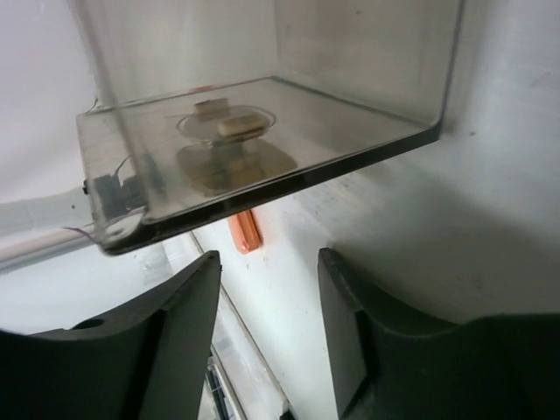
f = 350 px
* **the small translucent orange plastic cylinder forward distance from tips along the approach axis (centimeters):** 5.7
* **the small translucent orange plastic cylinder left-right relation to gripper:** left
